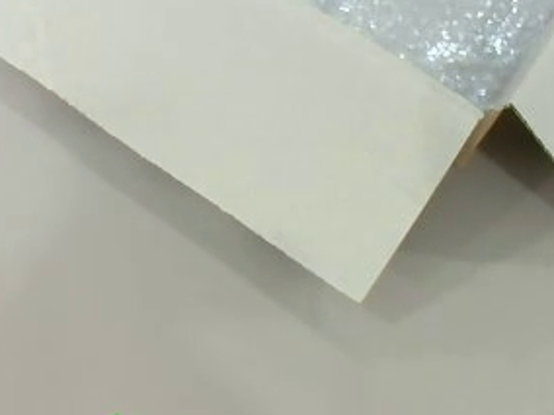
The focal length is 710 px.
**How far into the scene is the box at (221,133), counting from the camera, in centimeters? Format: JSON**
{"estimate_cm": 40.0}

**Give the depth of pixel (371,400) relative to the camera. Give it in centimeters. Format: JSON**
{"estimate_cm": 41.4}

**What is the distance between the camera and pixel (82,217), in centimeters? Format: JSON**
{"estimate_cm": 45.3}

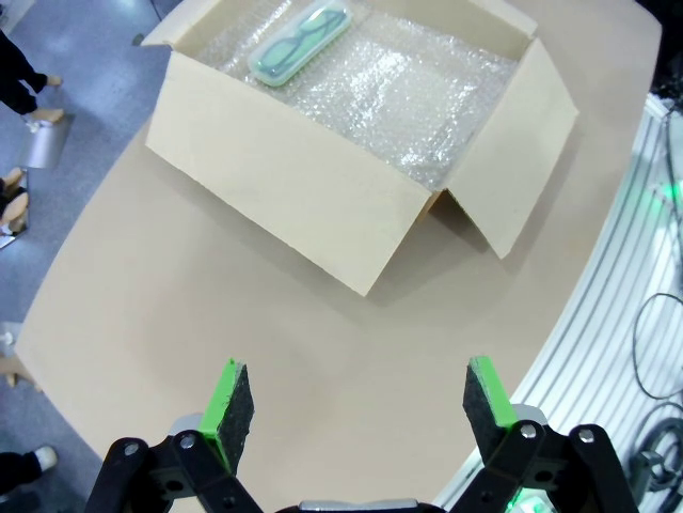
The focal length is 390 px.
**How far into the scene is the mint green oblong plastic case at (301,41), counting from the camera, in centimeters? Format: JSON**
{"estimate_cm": 43.9}

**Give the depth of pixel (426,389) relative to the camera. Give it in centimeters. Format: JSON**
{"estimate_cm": 41.3}

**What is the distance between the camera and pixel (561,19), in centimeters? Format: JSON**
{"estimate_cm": 48.3}

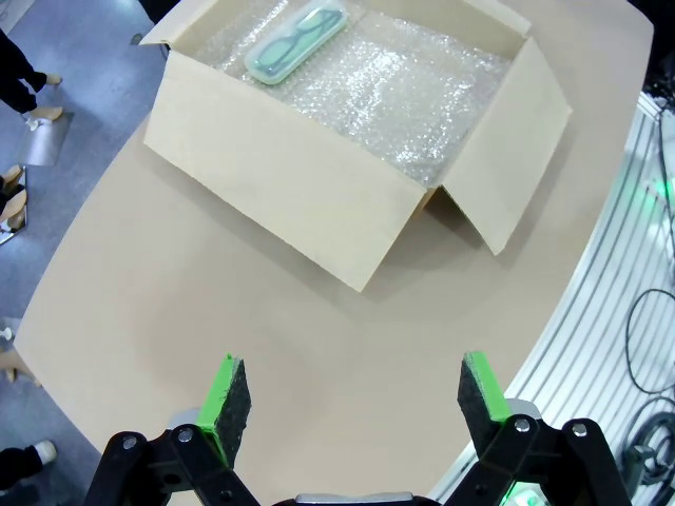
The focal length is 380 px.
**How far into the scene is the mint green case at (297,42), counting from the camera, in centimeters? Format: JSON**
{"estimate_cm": 44.4}

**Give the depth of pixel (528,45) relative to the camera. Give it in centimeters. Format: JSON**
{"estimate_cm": 35.5}

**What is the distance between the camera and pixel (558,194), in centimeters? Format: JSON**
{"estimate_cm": 43.9}

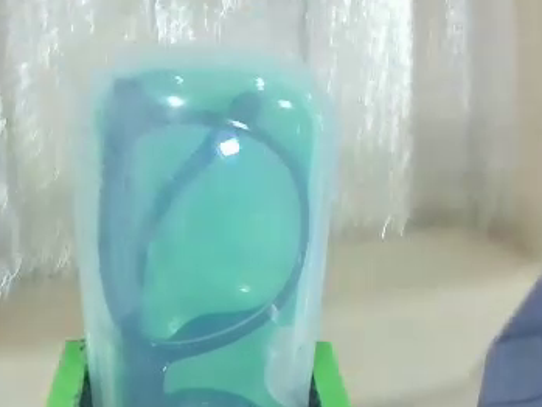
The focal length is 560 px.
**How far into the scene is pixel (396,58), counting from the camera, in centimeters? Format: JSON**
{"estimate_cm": 34.3}

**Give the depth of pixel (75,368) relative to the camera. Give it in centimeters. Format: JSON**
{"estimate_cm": 12.8}

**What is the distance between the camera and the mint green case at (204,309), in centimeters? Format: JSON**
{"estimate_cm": 12.5}

